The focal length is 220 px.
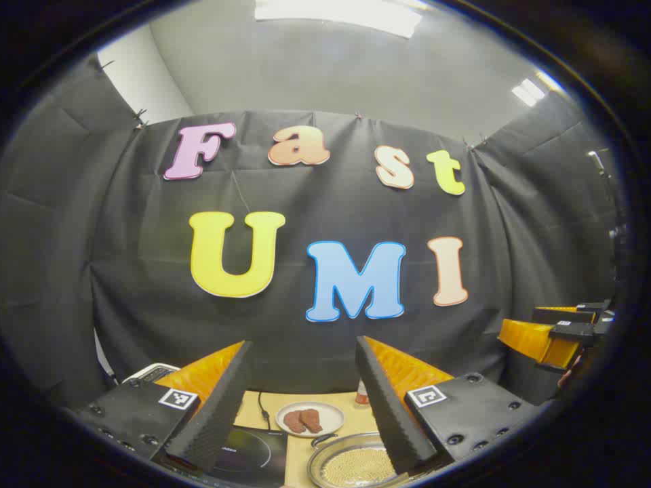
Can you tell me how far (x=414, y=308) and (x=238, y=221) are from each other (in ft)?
2.40

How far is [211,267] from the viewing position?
63.6 cm

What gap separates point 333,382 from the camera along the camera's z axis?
2.182 ft

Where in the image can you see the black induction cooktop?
(246,455)

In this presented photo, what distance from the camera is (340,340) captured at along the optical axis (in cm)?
68.5

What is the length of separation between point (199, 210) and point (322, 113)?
2.586ft

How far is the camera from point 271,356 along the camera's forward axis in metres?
0.64

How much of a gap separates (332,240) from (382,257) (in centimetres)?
18.9

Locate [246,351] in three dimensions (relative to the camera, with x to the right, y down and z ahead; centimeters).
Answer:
(-5.3, 8.5, 12.6)

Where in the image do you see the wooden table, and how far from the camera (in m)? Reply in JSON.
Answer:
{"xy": [281, 401], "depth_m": 0.559}

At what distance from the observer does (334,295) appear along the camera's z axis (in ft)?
2.31

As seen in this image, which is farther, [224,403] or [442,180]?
[442,180]

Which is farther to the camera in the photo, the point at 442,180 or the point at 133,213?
the point at 442,180

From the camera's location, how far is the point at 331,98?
5.281 ft

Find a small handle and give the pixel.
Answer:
[321, 438]

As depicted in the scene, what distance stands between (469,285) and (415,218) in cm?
42.4

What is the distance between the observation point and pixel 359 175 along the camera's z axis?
31.90 inches

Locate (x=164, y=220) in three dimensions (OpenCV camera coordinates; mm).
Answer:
(-577, -101, 623)

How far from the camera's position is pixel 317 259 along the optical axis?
70.4 centimetres

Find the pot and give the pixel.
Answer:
(351,466)

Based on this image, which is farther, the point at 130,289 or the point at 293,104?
the point at 293,104
